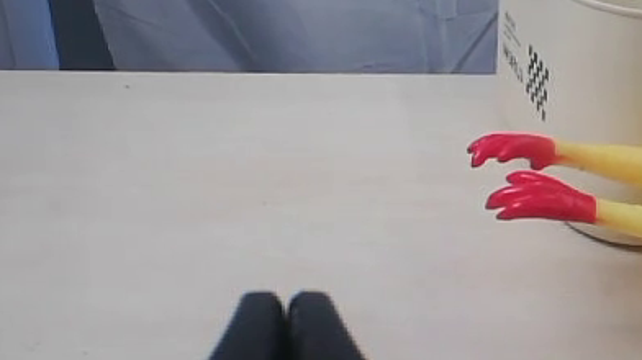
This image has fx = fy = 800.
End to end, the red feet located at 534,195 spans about 42 mm.
